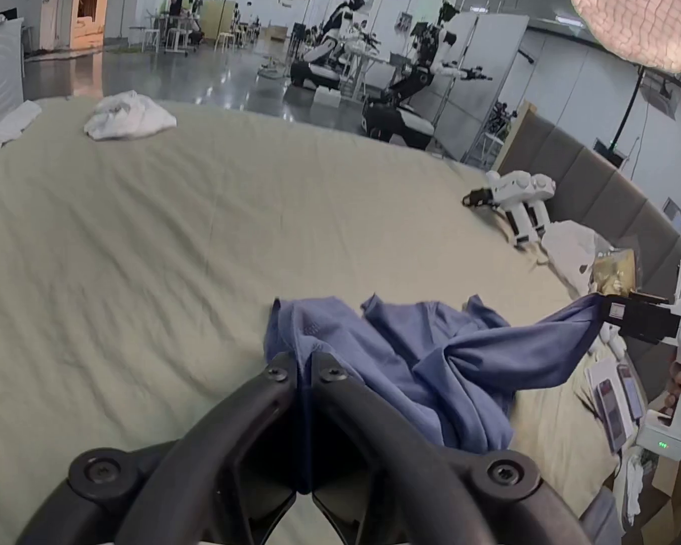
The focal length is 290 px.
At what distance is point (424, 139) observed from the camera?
2.497m

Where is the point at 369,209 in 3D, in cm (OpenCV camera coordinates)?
(6.2, -12.9, 58.2)

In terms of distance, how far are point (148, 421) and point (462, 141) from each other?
3294 millimetres

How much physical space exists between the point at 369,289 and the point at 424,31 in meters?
2.721

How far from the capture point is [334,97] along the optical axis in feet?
9.655

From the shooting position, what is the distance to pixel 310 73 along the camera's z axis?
10.316 ft

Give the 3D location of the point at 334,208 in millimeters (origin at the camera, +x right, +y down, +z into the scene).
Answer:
(-11, -122, 537)

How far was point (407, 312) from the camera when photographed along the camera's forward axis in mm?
396

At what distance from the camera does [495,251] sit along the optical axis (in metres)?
0.657

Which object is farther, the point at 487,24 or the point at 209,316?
the point at 487,24

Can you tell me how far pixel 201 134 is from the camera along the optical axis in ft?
1.934

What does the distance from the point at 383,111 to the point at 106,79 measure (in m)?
3.351

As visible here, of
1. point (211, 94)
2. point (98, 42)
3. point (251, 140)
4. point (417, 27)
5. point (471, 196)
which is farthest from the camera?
point (98, 42)

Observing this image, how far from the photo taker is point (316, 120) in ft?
8.213

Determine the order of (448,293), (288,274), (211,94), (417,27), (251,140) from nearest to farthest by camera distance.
(288,274), (448,293), (251,140), (417,27), (211,94)

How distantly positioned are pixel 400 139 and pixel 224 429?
282.6 cm

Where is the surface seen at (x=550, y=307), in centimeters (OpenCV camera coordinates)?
(50.2, 10.0, 57.0)

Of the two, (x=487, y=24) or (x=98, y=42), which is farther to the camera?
(x=98, y=42)

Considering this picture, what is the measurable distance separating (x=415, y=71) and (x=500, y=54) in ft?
3.134

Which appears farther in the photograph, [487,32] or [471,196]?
[487,32]

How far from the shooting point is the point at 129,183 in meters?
0.389

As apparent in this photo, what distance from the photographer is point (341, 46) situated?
119.71 inches

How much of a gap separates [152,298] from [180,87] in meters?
3.260
